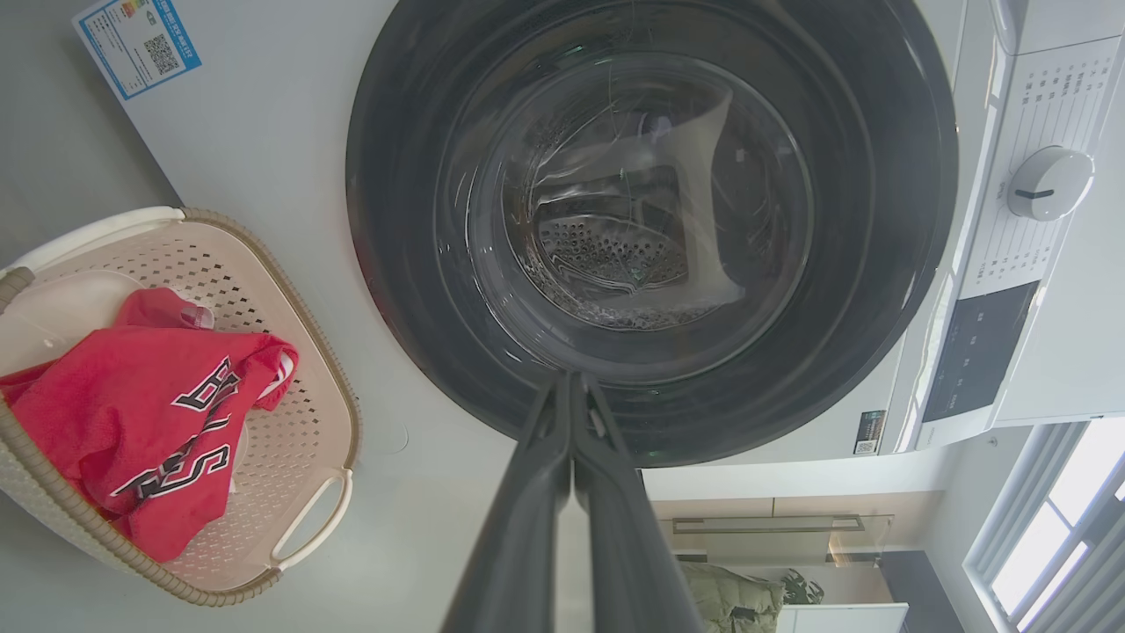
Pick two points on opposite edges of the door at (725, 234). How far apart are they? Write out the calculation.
Actual size ≈ 41.3 cm
Opposite edges: (352, 234), (947, 234)
Size in pixels = 947 - 352 = 595 px
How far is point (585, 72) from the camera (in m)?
0.303
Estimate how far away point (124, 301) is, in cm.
32.9
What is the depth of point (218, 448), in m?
0.352
